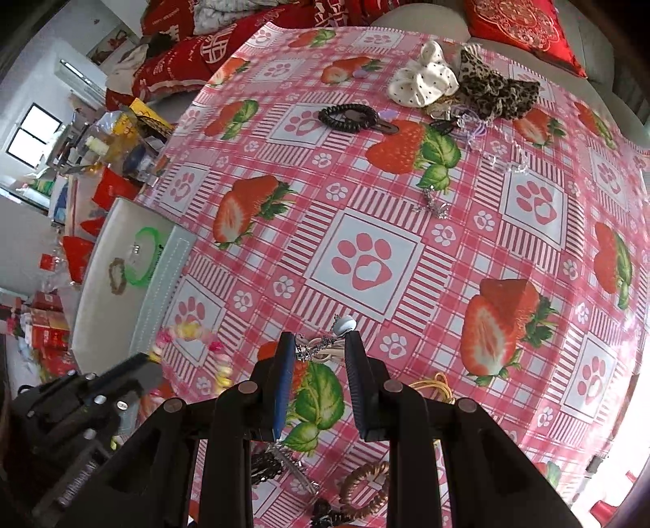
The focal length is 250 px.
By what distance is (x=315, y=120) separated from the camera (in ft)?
0.79

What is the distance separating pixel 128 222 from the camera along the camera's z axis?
11.91 inches

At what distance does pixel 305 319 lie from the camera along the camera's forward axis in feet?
0.64

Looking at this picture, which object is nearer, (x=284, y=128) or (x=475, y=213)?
(x=475, y=213)

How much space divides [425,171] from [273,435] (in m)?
0.22

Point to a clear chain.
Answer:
(499, 162)

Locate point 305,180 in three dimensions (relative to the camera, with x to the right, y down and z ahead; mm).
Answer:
(-12, -91, 223)

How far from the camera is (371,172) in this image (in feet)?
0.68

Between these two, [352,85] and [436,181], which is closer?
[436,181]

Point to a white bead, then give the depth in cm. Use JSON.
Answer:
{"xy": [345, 325], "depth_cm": 12.7}

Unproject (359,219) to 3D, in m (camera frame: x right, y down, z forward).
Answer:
(0.033, -0.047, 0.200)

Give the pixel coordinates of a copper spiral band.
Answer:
(365, 487)

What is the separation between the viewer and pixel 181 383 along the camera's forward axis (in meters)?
0.22

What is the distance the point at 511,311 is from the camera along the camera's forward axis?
0.484ft

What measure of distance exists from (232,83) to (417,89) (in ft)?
1.08

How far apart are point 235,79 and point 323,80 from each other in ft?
0.65

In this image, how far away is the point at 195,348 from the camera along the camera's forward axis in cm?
21.9

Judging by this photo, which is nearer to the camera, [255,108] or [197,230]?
[197,230]

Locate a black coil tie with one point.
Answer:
(347, 115)

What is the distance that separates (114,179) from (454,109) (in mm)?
737

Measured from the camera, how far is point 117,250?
299 mm
